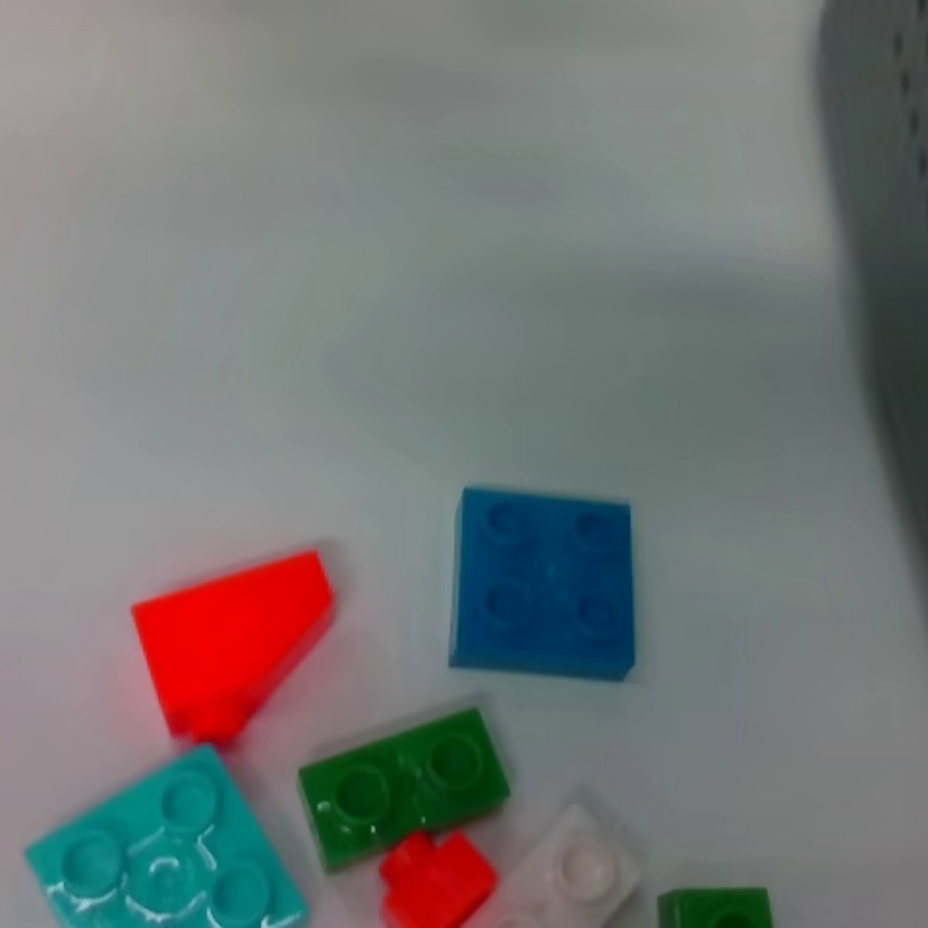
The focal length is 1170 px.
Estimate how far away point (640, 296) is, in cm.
24.1
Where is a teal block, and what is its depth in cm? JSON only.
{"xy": [173, 851], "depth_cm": 17.4}
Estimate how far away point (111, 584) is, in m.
0.199
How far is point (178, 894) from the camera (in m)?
0.171
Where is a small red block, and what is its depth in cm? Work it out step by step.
Location: (223, 638)
Endpoints: (153, 682), (326, 627)
Size in pixels = sqrt((326 - 153)**2 + (682 - 627)**2) = 182 px
Real size ~ 2.8 cm
Distance from the camera = focal length * real size / size in pixels = 1170 * 2.8 / 182 = 18.0 cm
